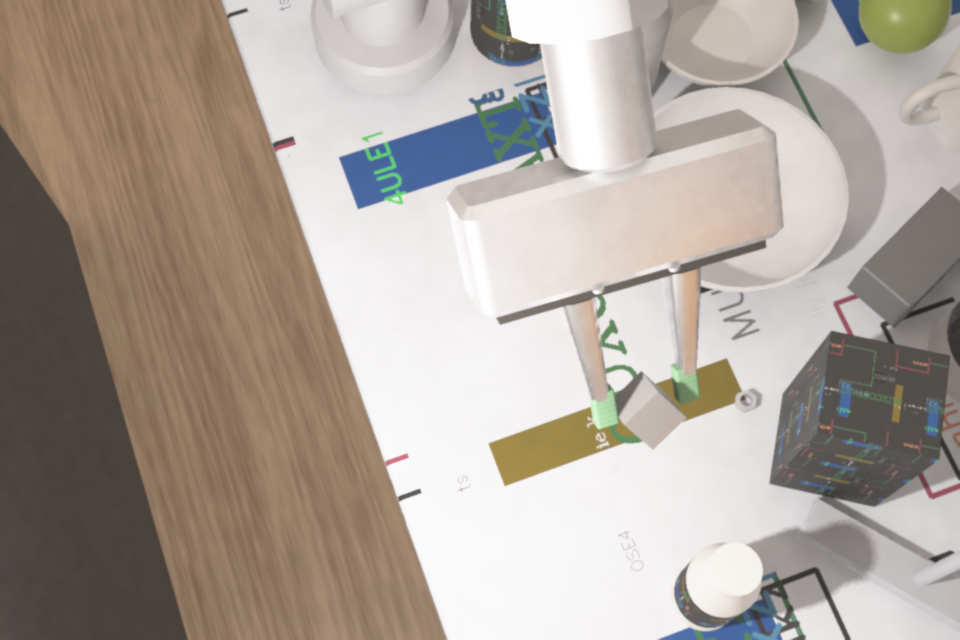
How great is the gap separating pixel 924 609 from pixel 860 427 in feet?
0.534

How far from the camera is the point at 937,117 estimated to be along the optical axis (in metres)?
0.943

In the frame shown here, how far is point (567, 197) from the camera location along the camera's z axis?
20.37 inches

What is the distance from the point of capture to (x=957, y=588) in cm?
83.4

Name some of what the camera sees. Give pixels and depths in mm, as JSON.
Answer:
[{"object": "box", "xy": [860, 419], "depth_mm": 752}, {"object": "bowl", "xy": [729, 39], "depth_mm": 985}]

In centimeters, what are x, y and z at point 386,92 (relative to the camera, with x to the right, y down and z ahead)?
(-6.9, -16.8, 96.2)

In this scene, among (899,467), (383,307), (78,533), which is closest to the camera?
(899,467)

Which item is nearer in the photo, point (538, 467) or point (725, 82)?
point (538, 467)

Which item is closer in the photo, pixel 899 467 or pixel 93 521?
pixel 899 467

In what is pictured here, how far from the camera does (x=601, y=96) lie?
50.1cm

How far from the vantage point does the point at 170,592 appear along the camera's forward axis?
4.735ft

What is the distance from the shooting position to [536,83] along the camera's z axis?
3.196 feet

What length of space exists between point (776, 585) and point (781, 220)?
0.373 meters

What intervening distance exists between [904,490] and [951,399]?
0.245 ft

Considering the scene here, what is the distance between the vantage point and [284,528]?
149.7 cm

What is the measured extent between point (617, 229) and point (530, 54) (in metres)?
0.461

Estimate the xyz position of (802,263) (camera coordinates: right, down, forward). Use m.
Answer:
(0.222, -0.039, 0.899)

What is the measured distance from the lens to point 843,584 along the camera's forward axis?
0.847 metres
